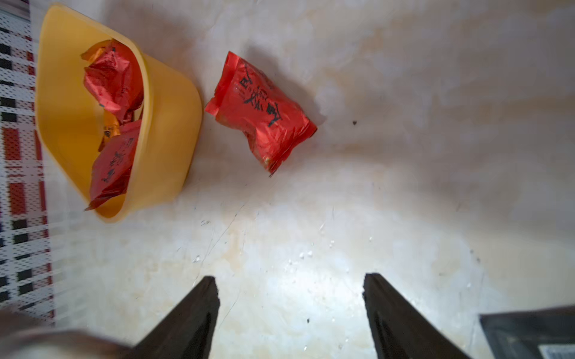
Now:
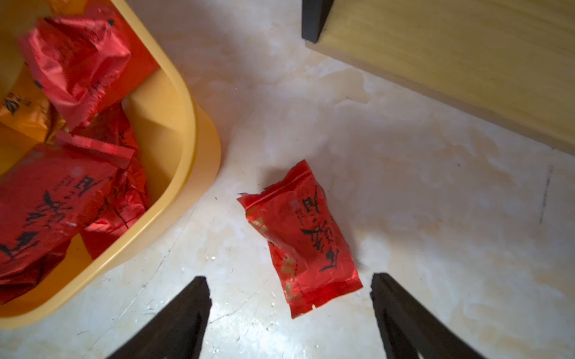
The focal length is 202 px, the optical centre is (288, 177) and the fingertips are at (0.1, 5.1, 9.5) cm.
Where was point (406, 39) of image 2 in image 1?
out of view
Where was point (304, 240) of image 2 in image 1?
[249, 108]
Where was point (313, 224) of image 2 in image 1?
[250, 93]
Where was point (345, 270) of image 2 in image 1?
[292, 119]
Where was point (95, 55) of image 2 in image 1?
[117, 75]
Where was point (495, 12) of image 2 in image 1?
out of view
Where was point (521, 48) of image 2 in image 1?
out of view
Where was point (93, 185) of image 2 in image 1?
[134, 141]
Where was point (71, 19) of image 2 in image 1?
[98, 60]
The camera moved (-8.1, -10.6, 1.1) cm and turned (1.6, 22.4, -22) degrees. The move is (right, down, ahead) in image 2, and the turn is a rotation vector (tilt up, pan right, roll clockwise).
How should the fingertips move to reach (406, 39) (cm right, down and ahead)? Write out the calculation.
Same point in image 1: out of view, so can't triangulate
Depth ≈ 15.9 cm
Right of the camera ≈ 9.3 cm
Down from the camera ≈ -10.1 cm
Offset = (right, down, depth) - fingertips = (9.3, -10.1, 15.9) - (0.1, 5.1, 9.5) = (9.2, -15.2, 6.4) cm
Between the fingers? no
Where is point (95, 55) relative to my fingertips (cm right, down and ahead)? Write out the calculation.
Same point in image 1: (117, 75)
Lens distortion: small
Corrected for the turn = (117, 75) rotated by (-1.6, -22.4, 22) degrees = (9, -75)
Disparity in y = -75 - 55 = -130 px
Pixels from centre = -75 - 177 = -252 px
Depth = (focal length × move down - pixels from centre × move ahead) / disparity = (202 × (-10.6) - (-252) × 1.1) / (-130) = (-2141.2 - (-277.2)) / (-130) = -1864 / (-130) = 14.3 cm
Right of the camera ≈ -13.8 cm
Down from the camera ≈ -8.1 cm
Offset = (right, down, depth) - fingertips = (-13.8, -8.1, 14.3) - (0.1, 5.1, 9.5) = (-13.9, -13.2, 4.8) cm
Between the fingers? no
